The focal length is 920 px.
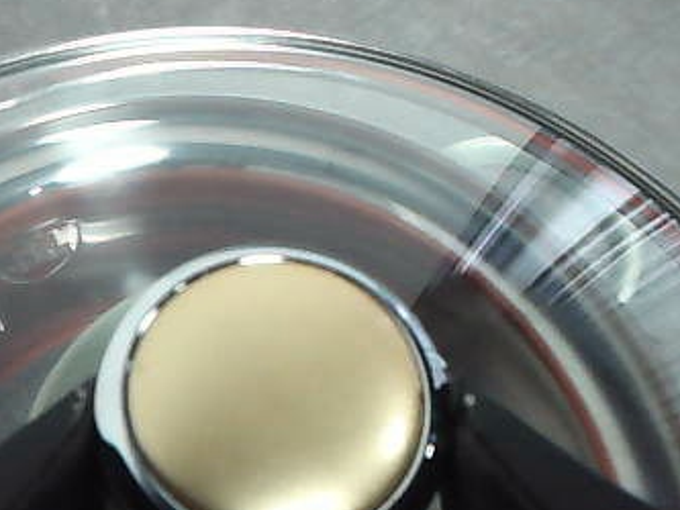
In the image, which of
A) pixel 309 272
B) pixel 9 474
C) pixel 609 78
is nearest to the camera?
pixel 9 474

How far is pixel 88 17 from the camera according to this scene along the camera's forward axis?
468 mm

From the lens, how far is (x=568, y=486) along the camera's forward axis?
9.9cm

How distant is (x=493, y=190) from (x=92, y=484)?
117mm

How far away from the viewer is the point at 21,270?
19.7 cm

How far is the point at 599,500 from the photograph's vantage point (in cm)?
9.6

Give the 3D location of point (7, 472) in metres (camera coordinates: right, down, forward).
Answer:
(-0.036, 0.023, 0.098)

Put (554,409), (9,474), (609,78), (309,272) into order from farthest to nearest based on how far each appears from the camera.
(609,78)
(554,409)
(309,272)
(9,474)

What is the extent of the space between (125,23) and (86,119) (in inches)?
11.31

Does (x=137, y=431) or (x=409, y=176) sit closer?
(x=137, y=431)

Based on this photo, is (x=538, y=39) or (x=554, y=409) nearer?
(x=554, y=409)

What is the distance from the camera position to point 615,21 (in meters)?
0.507

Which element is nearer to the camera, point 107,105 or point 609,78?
point 107,105

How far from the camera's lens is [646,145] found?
0.462m

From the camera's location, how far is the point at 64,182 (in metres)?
0.200

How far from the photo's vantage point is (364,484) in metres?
0.106

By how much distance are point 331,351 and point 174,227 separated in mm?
98

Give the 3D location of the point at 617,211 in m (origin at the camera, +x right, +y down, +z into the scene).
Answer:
(0.057, -0.009, 0.196)

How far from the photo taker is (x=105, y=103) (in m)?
0.202

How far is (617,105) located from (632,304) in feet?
1.012

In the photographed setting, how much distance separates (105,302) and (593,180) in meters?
0.107

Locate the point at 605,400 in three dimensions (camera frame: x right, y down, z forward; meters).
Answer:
(0.051, 0.028, 0.185)
